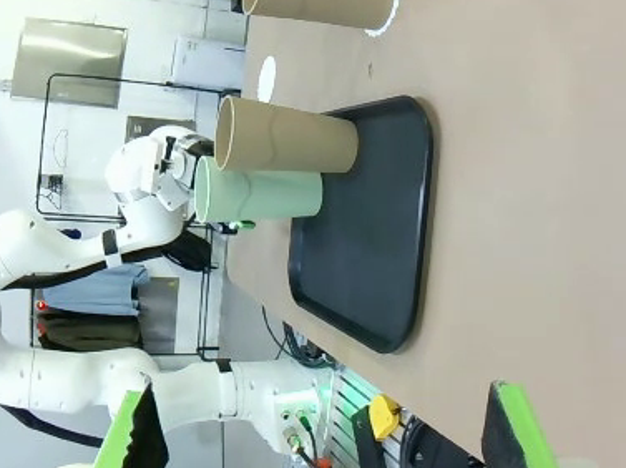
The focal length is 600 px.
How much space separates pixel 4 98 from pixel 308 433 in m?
3.846

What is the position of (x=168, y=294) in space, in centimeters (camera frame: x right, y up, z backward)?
(-110.3, -46.3, -450.5)

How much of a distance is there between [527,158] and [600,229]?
3.72 inches

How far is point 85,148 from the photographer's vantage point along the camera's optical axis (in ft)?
13.566

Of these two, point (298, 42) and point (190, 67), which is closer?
point (298, 42)

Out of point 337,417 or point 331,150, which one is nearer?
point 331,150

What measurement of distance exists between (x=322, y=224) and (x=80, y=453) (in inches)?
164.04

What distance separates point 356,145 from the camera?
706 mm

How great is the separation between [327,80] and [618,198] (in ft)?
1.726

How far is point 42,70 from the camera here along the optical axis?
397.6 cm

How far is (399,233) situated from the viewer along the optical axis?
611 mm

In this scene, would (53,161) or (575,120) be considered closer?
(575,120)

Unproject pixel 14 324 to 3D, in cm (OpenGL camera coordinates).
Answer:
(-219.9, -66.4, -403.7)

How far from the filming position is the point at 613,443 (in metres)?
0.341

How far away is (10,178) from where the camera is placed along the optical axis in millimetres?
3950

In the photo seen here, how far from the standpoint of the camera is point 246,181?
2.422 feet

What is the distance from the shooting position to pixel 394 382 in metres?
0.602
